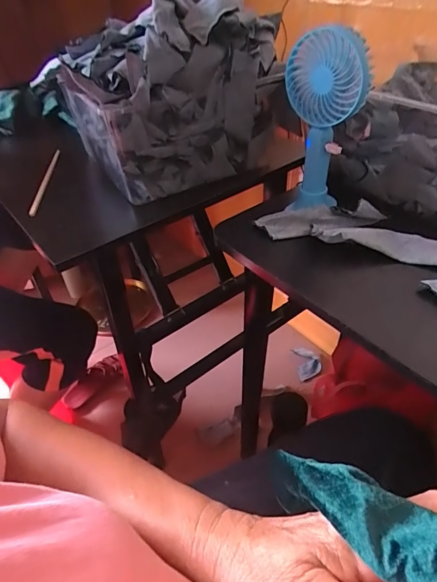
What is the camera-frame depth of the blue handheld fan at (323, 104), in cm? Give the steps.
Edge pixels: (326, 25), (333, 206)
Actual span across the view ≈ 22.5 cm
Span in the image = √((333 − 326)² + (206 − 25)²) = 181 px
Focal length ≈ 400 px
Depth = focal length × actual span ÷ span in the image = 400 × 22.5 ÷ 181 = 49.7 cm
